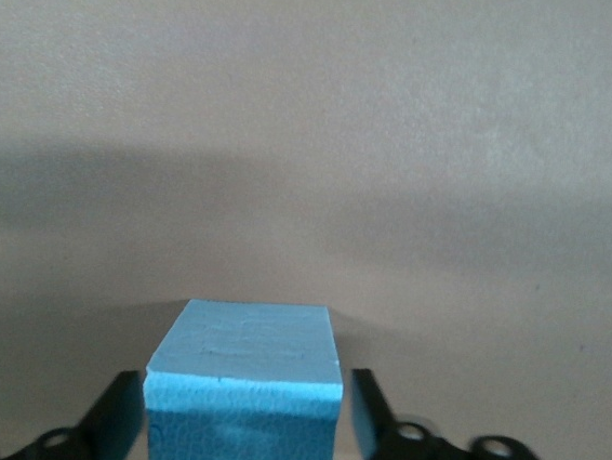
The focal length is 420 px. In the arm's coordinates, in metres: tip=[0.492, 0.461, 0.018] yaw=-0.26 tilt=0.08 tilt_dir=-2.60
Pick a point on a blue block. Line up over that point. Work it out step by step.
Blue block: at (244, 404)
Going straight down, the gripper lands at: (246, 383)
Gap right in the picture ≈ 0.005 m
Gap up in the picture ≈ 0.020 m, after correcting for the viewing angle (in raw pixels, the point is below the landing spot)
Picture right, in the arm's axes = (cos(yaw), sin(yaw)) = (cos(-0.26), sin(-0.26)) = (0.966, -0.257)
Picture up, in the arm's axes = (-sin(yaw), cos(yaw)) = (0.257, 0.966)
Move = gap right · picture right + gap up · picture up = 0.005 · (0.966, -0.257) + 0.020 · (0.257, 0.966) = (0.010, 0.018) m
New position = tip + move = (0.492, 0.461) + (0.010, 0.018) = (0.502, 0.479) m
Distance to move = √(0.010² + 0.018²) = 0.021 m
Already lined up (within 0.02 m)? 0.021 ≥ 0.02, so no
